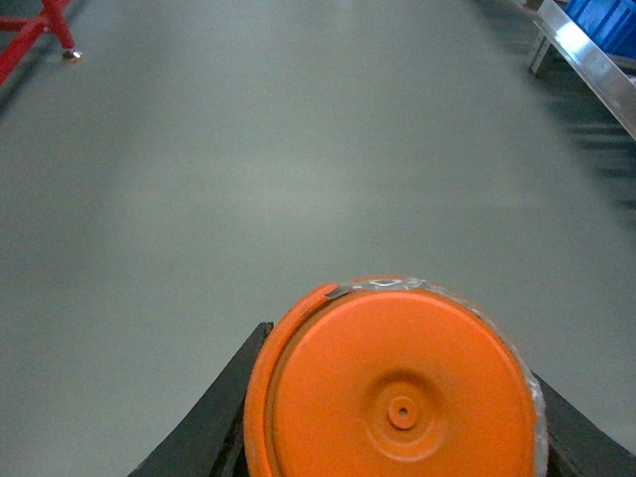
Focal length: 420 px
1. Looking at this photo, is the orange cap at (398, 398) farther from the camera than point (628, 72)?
no
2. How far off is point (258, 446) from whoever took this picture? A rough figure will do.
Point (258, 446) appears at a camera distance of 0.06 m.
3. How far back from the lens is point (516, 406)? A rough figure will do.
As far as I can tell, point (516, 406) is 0.07 m from the camera.
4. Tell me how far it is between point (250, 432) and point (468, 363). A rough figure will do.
distance from point (250, 432) to point (468, 363) is roughly 0.03 m
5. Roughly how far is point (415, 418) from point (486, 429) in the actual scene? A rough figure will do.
Point (486, 429) lies at a distance from point (415, 418) of about 0.01 m.
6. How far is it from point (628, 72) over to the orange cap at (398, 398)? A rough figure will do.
The vector from point (628, 72) to the orange cap at (398, 398) has a length of 1.93 m.
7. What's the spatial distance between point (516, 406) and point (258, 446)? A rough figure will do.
A string stretched from point (516, 406) to point (258, 446) would measure 0.04 m.
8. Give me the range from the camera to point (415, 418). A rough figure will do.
As far as I can tell, point (415, 418) is 0.06 m from the camera.
